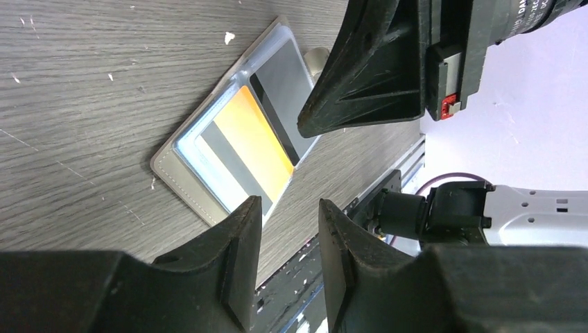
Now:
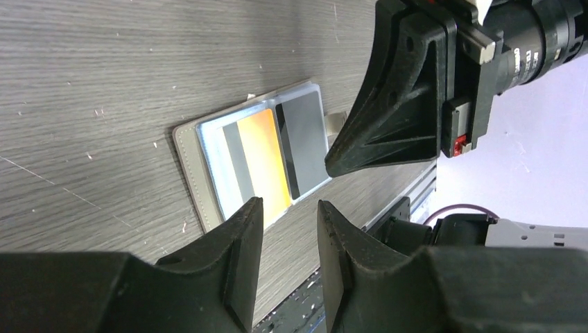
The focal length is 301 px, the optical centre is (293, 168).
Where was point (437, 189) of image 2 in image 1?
[425, 165]
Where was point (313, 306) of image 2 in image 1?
[305, 281]
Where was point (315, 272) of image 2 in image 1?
[307, 244]
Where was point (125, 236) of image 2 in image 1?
[76, 188]
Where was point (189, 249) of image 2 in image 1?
on the gripper
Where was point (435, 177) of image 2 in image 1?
[424, 151]
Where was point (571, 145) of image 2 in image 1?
[559, 112]
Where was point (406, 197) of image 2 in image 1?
[397, 170]
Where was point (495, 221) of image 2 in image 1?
[493, 188]
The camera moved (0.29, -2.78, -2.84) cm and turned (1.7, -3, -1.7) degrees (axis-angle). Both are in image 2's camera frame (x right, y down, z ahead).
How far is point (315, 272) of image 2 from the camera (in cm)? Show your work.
In image 1: (307, 244)
Lens distortion: small
With the camera's turn undone = (307, 244) rotated by (-1.7, 3, 1.7) degrees = (321, 254)
Disparity in y = 254 - 272 = -18 px
Pixels from centre = 254 - 168 = 86 px
Depth = (focal length · move down - pixels from centre · move ahead) / disparity = (301 · (-2.78) - 86 · (-2.84)) / (-18) = (-836.78 - (-244.24)) / (-18) = -592.54 / (-18) = 32.9 cm
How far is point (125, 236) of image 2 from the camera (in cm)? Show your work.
In image 1: (76, 188)
Lens distortion: small
With the camera's turn undone = (76, 188) rotated by (-1.7, 3, 1.7) degrees = (98, 190)
Disparity in y = 190 - 236 = -46 px
Pixels from centre = 190 - 168 = 22 px
Depth = (focal length · move down - pixels from centre · move ahead) / disparity = (301 · (-2.78) - 22 · (-2.84)) / (-46) = (-836.78 - (-62.48)) / (-46) = -774.3 / (-46) = 16.8 cm
